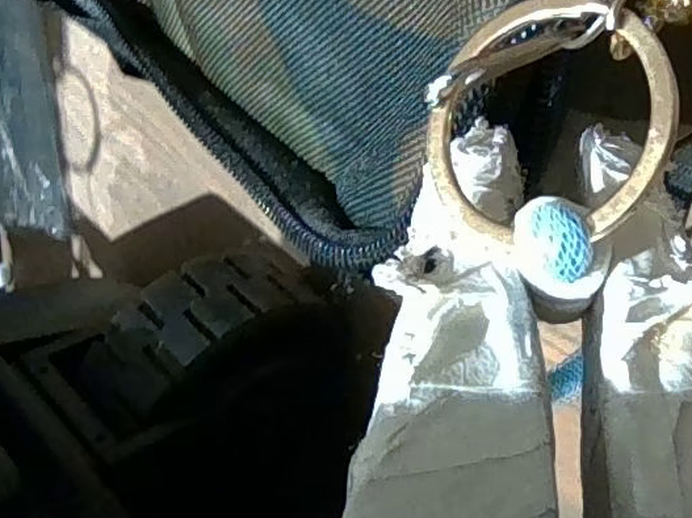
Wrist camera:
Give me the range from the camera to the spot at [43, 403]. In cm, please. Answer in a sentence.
In camera coordinates, the spot at [43, 403] has a depth of 40.7 cm.
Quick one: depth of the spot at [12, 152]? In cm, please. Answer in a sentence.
The spot at [12, 152] has a depth from the camera of 73.5 cm.
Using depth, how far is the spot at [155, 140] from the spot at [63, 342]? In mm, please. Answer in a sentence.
The spot at [155, 140] and the spot at [63, 342] sit about 189 mm from each other.
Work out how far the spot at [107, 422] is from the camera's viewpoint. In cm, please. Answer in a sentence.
Looking through the camera, the spot at [107, 422] is about 41.9 cm away.
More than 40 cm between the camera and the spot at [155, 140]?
Yes.
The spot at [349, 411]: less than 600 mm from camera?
Yes.
